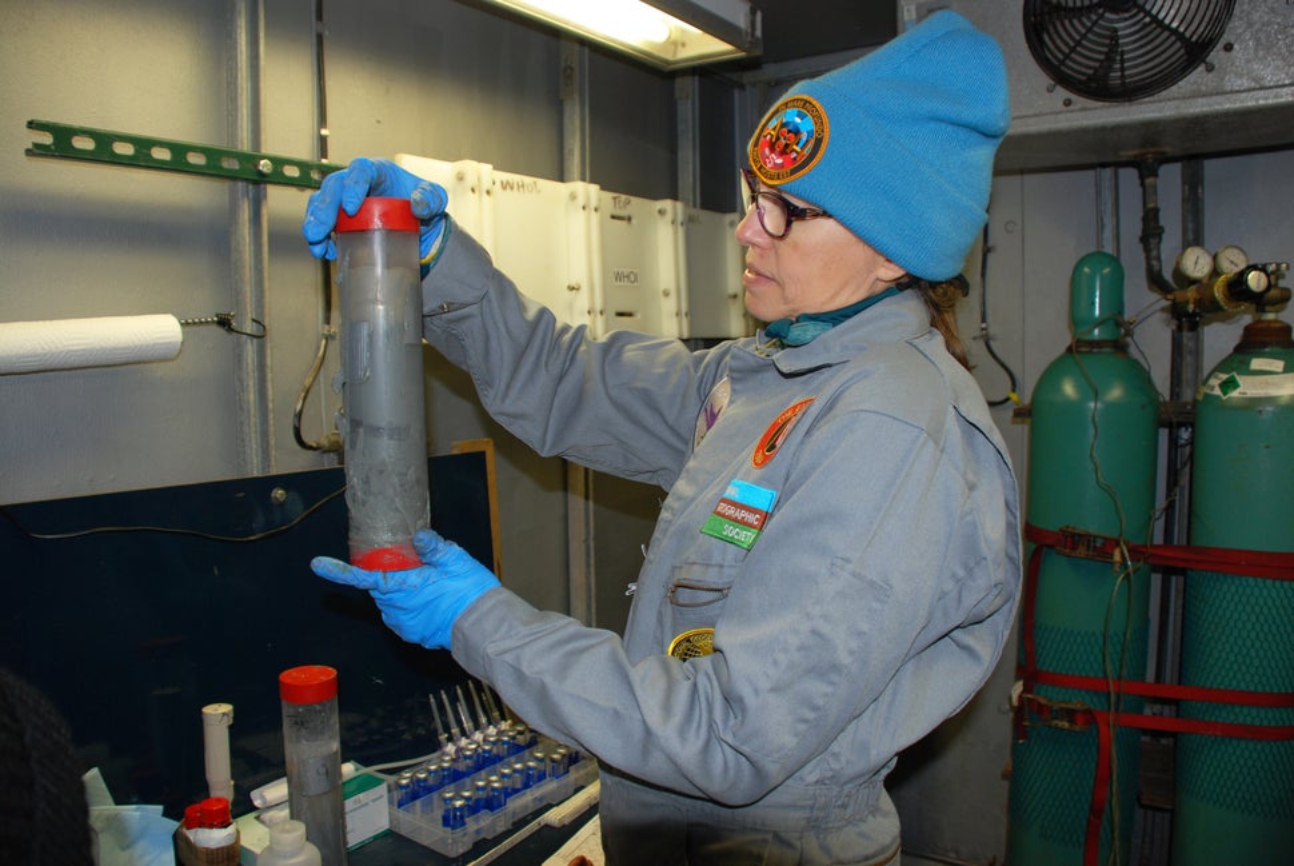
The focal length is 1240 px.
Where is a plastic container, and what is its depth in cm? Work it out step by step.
Location: (382, 382)
Edge pixels: (376, 198), (387, 569)
Span in pixels = sqrt((387 - 376)**2 + (569 - 198)**2) = 371 px
True span ~ 35.1 cm
Depth = focal length * true span / span in pixels = 1240 * 35.1 / 371 = 117.3 cm
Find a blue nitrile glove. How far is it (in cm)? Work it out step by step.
Location: (419, 589)
Edge pixels: (315, 573), (499, 585)
Span in pixels = sqrt((499 - 315)**2 + (585 - 573)**2) = 184 px
True span ~ 17.0 cm
Depth = focal length * true span / span in pixels = 1240 * 17.0 / 184 = 114.6 cm
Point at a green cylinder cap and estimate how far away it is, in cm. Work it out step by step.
Location: (1097, 298)
Edge pixels: (1094, 340), (1098, 251)
Span in pixels = sqrt((1098 - 1094)**2 + (340 - 251)**2) = 89 px
True span ~ 15.6 cm
Depth = focal length * true span / span in pixels = 1240 * 15.6 / 89 = 217.3 cm
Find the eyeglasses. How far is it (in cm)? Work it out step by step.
Location: (775, 208)
Edge pixels: (742, 176), (829, 218)
Span in pixels = sqrt((829 - 742)**2 + (218 - 176)**2) = 97 px
True span ~ 9.9 cm
Depth = focal length * true span / span in pixels = 1240 * 9.9 / 97 = 126.6 cm
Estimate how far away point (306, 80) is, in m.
1.662
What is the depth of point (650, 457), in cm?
154.8
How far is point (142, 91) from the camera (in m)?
1.475
